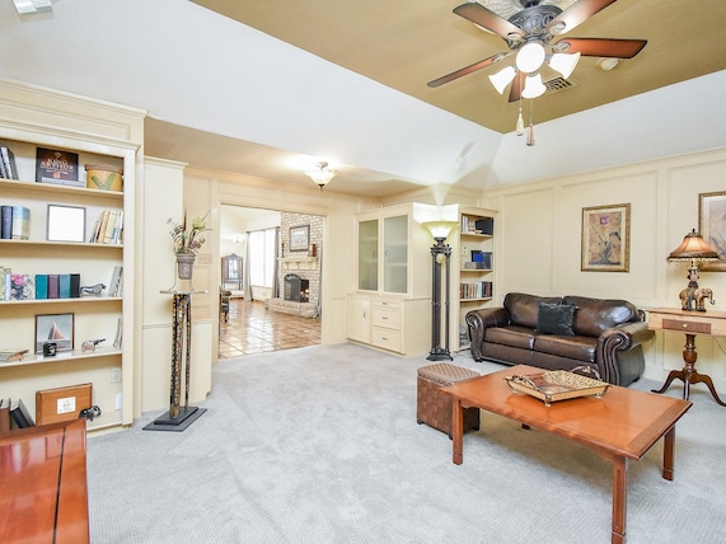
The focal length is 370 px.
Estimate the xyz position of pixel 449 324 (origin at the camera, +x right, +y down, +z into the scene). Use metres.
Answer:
(1.22, 0.75, 5.28)

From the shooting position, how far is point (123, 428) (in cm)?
273

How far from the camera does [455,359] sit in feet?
16.7

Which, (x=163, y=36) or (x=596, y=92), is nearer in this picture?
(x=163, y=36)

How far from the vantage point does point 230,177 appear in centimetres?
489

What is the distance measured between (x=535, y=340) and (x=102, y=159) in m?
4.67

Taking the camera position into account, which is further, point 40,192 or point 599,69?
point 599,69

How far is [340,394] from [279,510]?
5.61ft

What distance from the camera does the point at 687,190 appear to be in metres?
4.23

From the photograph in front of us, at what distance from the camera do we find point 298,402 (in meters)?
3.36

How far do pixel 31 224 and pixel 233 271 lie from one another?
1053cm

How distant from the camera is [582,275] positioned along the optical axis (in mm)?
5040

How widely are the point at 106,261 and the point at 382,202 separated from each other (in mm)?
4518

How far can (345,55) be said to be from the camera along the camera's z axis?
10.0 ft

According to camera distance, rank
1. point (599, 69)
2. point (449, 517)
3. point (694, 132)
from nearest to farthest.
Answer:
point (449, 517) → point (599, 69) → point (694, 132)

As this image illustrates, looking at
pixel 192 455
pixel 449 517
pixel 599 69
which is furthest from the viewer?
pixel 599 69

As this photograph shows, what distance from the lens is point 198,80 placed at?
114 inches

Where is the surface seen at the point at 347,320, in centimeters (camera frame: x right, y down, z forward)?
(-26, 81, 608)

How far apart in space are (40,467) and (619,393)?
120 inches

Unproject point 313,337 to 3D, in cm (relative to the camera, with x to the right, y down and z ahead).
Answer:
(-89, 117, 651)

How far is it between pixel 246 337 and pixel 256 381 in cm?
263

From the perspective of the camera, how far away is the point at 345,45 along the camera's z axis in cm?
292
